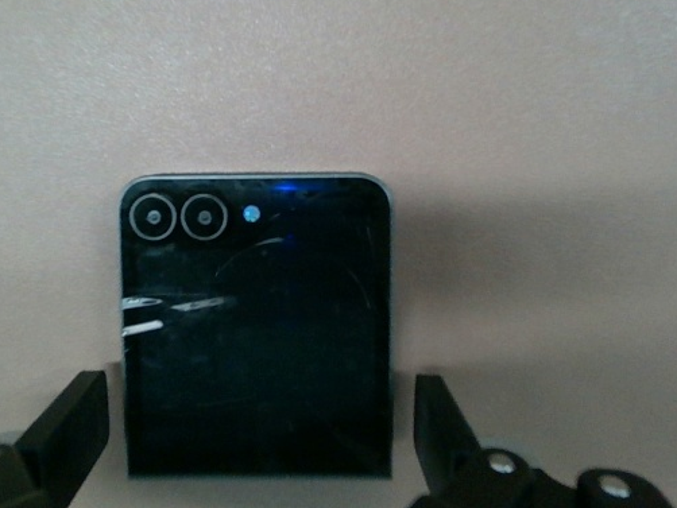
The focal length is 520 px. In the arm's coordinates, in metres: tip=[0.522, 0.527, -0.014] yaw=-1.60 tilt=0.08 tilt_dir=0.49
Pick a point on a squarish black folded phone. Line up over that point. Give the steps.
Squarish black folded phone: pixel (254, 325)
Going straight down, the gripper lands at: (265, 387)
Error right in the picture ≈ 0.000 m
Error up in the picture ≈ 0.028 m
Picture right, in the arm's axes = (cos(yaw), sin(yaw)) = (cos(-1.60), sin(-1.60)) = (-0.029, -1.000)
Picture up, in the arm's axes = (-sin(yaw), cos(yaw)) = (1.000, -0.029)
Move = error right · picture right + error up · picture up = 0.000 · (-0.029, -1.000) + 0.028 · (1.000, -0.029) = (0.028, -0.001) m
New position = tip + move = (0.522, 0.527) + (0.028, -0.001) = (0.550, 0.526) m
Length of the move = √(0.028² + (-0.001)²) = 0.028 m
Lined up to begin with (within 0.02 m)? 0.028 ≥ 0.02, so no
